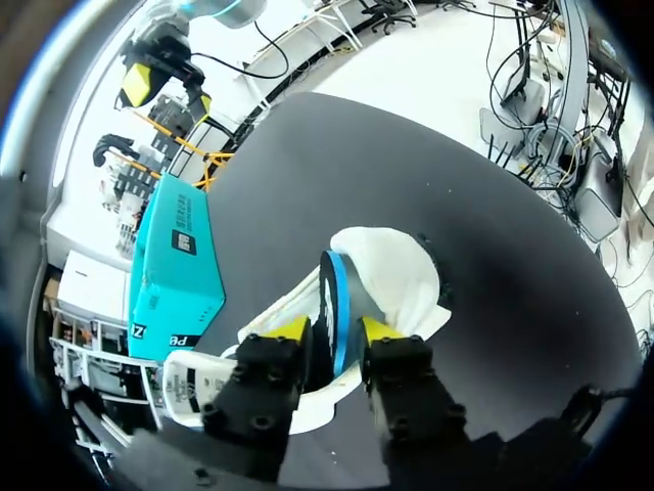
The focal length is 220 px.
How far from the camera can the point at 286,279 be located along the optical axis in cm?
27.6

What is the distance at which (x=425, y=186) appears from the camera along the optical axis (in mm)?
213

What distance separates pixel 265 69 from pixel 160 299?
3026mm

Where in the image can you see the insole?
(335,292)

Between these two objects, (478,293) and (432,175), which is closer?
(478,293)

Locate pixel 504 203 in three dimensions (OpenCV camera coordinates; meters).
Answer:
(0.169, -0.037, 0.159)

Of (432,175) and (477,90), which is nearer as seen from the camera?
(432,175)

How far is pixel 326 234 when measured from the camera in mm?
264

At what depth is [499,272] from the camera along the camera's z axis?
14.7 cm

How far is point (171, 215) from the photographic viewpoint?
365 millimetres

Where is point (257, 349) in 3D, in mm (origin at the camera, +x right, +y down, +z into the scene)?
(-32, 46, 79)

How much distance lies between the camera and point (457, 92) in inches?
40.43

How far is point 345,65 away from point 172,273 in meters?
2.627

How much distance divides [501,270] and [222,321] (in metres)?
0.411

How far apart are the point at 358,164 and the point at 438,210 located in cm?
12.7

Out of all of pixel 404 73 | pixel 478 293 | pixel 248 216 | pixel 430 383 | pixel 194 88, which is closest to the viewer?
pixel 430 383

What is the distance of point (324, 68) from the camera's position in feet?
6.913

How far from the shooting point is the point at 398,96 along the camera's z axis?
130.1cm
